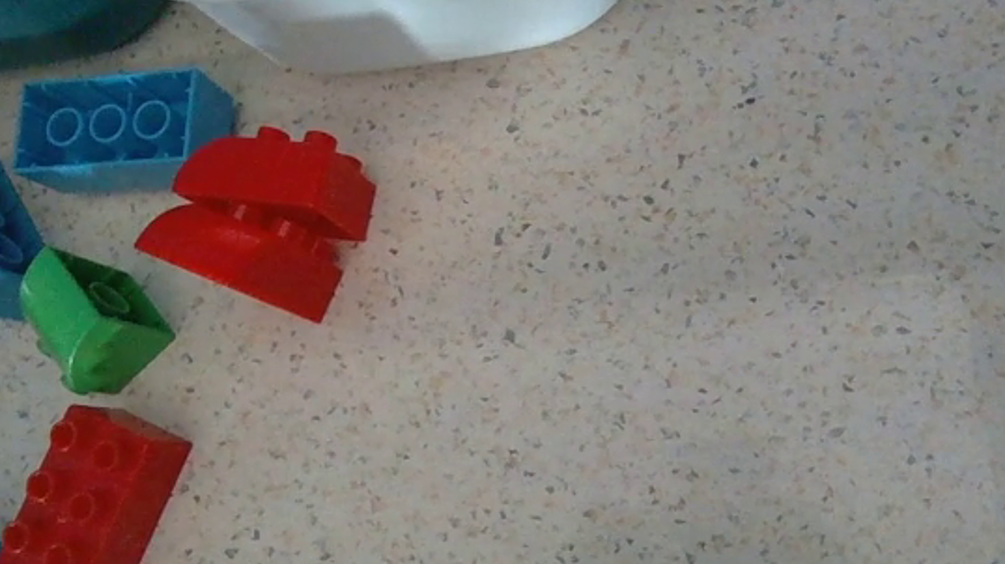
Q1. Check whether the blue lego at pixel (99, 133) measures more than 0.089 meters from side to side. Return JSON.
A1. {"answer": false}

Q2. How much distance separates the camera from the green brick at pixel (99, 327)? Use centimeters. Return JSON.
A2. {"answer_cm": 21}

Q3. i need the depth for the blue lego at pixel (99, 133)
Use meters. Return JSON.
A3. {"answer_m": 0.23}

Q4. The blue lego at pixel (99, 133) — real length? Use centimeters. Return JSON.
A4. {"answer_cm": 7}

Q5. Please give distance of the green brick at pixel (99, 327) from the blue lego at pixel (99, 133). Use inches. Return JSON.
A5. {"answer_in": 3}

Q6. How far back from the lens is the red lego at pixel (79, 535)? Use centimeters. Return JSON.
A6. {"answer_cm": 21}

